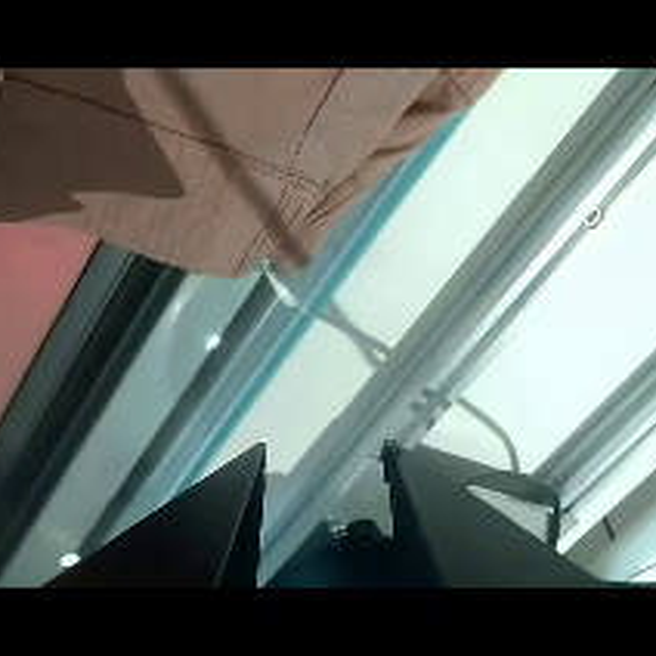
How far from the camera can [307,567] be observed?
1.284 ft

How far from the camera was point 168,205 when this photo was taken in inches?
10.13

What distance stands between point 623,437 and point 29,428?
298mm

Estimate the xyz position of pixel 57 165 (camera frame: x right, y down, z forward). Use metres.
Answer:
(-0.088, -0.053, 0.239)

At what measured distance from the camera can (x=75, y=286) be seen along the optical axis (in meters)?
0.269

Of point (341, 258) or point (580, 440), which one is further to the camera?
point (580, 440)

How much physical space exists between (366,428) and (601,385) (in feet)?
0.404

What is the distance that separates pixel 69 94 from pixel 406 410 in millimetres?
201

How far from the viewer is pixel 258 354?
306 mm

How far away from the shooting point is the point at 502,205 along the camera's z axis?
29.7 centimetres

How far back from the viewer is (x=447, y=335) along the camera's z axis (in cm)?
32.7

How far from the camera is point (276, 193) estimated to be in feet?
0.870

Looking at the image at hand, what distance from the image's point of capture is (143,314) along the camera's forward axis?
0.281 metres

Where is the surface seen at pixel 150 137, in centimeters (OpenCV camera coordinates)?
(-5.8, -6.2, 24.1)

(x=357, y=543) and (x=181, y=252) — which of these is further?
(x=357, y=543)

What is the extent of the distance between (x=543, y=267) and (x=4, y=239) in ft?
0.695

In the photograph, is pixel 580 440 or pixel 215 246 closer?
pixel 215 246

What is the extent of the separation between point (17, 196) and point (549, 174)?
0.645 ft

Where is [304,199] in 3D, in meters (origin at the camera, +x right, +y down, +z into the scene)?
(-0.008, -0.046, 0.270)

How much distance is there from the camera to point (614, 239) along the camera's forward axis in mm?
322

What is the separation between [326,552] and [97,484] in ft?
0.433
